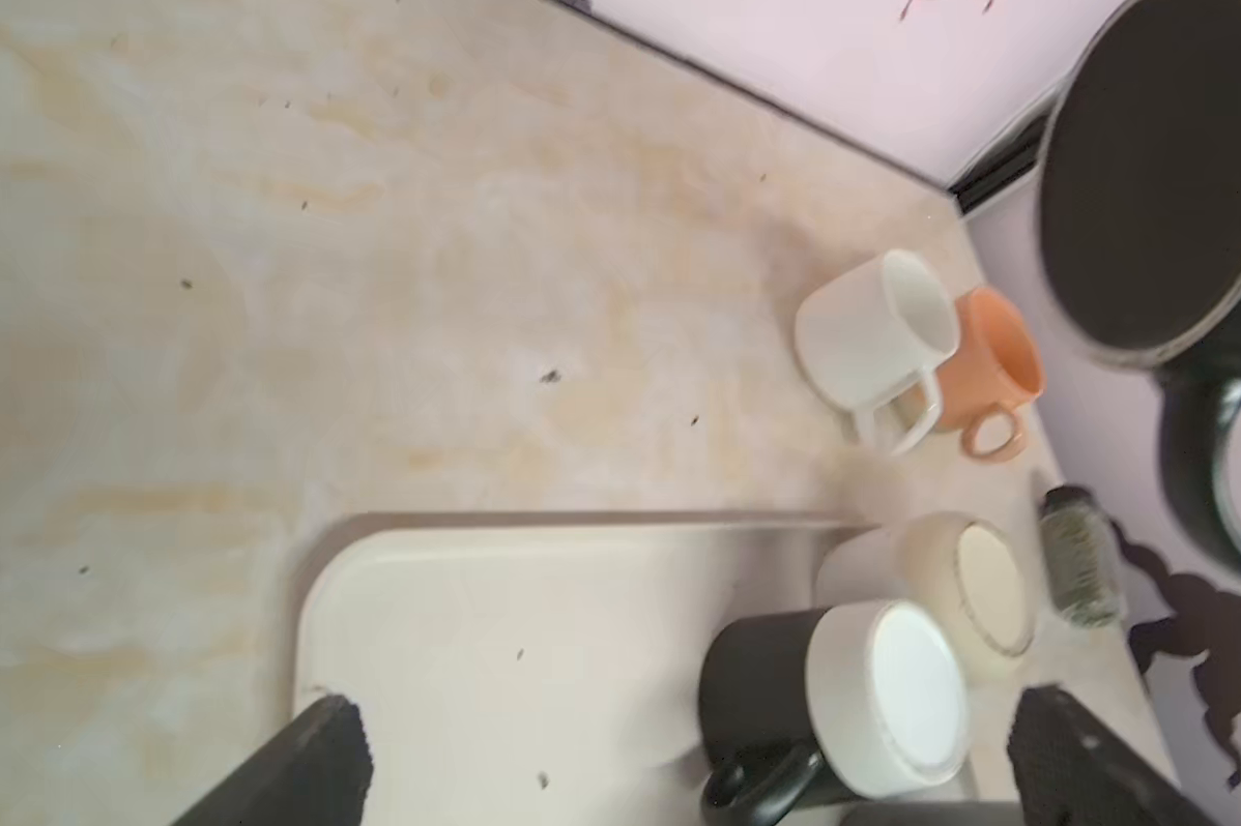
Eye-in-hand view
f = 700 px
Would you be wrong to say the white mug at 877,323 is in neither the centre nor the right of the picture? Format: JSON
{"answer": "yes"}
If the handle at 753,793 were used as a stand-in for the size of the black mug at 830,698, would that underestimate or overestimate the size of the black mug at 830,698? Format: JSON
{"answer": "underestimate"}
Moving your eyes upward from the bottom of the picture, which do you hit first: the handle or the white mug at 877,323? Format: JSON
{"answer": "the handle"}
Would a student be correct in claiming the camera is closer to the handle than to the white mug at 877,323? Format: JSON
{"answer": "yes"}
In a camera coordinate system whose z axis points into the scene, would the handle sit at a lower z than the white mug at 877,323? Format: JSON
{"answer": "yes"}
